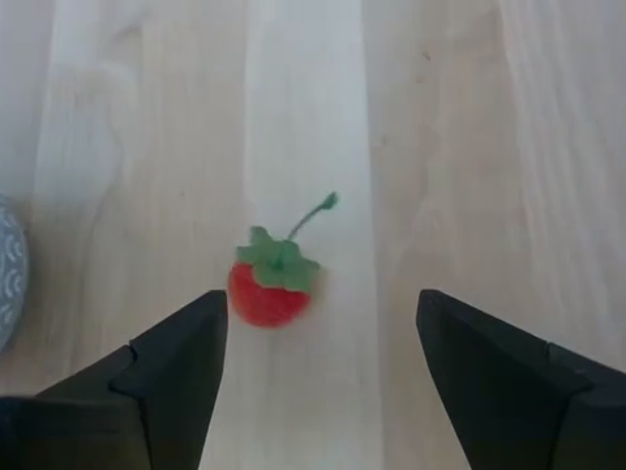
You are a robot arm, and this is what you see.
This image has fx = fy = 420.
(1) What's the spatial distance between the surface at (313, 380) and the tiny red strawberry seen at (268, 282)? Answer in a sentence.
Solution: The actual distance between the surface at (313, 380) and the tiny red strawberry seen at (268, 282) is close to 35 mm.
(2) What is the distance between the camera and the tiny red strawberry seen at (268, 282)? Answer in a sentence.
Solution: The camera sees the tiny red strawberry seen at (268, 282) at a depth of 133 mm.
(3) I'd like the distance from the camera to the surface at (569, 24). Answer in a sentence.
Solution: Measured from the camera, the surface at (569, 24) is 145 mm away.
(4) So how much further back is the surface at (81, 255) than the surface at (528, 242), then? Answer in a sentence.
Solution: Along the depth axis, the surface at (81, 255) lies beyond the surface at (528, 242) by 27 mm.
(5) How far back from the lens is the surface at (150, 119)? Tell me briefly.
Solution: The surface at (150, 119) is at a depth of 167 mm.
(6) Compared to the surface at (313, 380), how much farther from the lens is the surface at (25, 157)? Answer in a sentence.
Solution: Taking the surface at (313, 380) as the reference, the surface at (25, 157) is farther away by 38 mm.
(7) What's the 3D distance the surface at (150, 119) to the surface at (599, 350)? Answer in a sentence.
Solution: The surface at (150, 119) and the surface at (599, 350) are 173 mm apart.
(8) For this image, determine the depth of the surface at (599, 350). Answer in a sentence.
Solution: The camera sees the surface at (599, 350) at a depth of 125 mm.
